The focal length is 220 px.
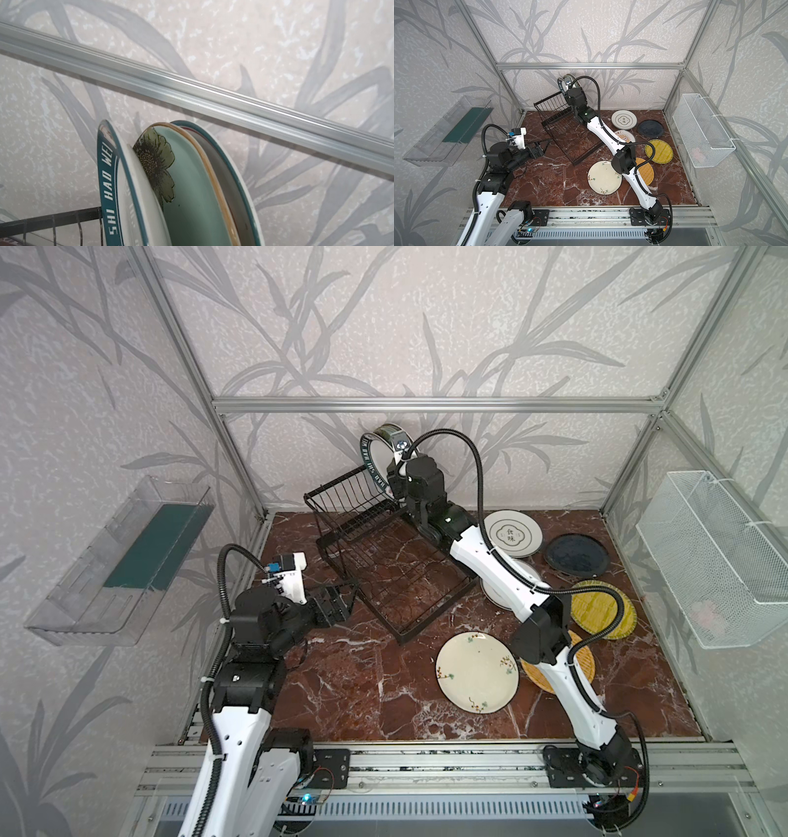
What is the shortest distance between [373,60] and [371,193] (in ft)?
0.54

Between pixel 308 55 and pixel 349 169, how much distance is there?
0.15 m

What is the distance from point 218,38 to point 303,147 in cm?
17.3

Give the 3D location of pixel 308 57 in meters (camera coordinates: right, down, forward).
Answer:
(0.128, -0.069, 0.265)

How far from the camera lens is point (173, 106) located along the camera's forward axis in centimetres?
31.7

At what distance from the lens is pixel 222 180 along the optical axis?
0.12 m

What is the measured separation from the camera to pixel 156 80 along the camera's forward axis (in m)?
0.28

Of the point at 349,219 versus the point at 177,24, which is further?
the point at 349,219

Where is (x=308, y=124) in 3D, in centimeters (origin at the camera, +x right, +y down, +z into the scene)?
(12.5, 0.3, 25.0)

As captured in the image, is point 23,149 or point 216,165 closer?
point 216,165

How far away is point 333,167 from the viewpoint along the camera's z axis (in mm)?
298

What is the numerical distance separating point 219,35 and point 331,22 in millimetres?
120

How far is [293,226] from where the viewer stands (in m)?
0.34

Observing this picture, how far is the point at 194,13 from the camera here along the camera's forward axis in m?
0.28

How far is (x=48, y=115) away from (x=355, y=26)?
438 mm

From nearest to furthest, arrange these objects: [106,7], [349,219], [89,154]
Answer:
[106,7] < [349,219] < [89,154]

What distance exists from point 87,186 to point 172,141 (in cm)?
31.4

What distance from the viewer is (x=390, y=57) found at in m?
0.25

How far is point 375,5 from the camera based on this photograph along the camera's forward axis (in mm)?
239

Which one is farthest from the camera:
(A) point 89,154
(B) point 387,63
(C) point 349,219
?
(A) point 89,154

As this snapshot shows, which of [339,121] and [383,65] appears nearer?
[383,65]

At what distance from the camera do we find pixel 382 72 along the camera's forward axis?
25.4 centimetres

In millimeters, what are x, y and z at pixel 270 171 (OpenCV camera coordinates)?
(107, 67, 318)
